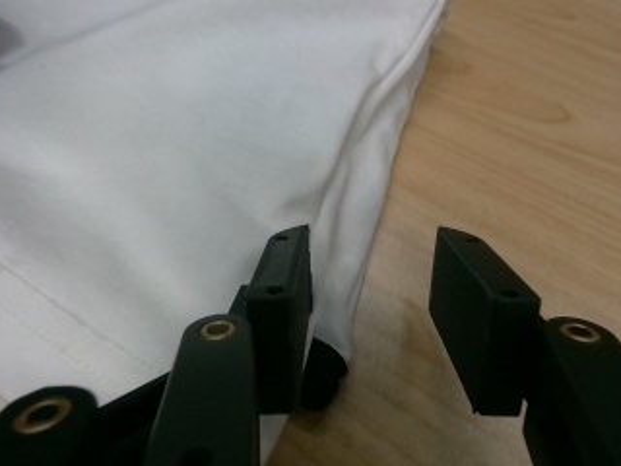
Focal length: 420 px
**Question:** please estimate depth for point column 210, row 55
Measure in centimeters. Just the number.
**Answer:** 13.0

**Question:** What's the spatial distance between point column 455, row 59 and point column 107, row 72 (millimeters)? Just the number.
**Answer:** 129

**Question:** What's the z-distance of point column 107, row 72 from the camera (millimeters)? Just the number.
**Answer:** 125

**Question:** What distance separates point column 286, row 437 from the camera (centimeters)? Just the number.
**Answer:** 10.2

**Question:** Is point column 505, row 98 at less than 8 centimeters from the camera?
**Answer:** No

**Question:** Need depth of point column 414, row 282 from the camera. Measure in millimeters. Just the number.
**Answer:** 121

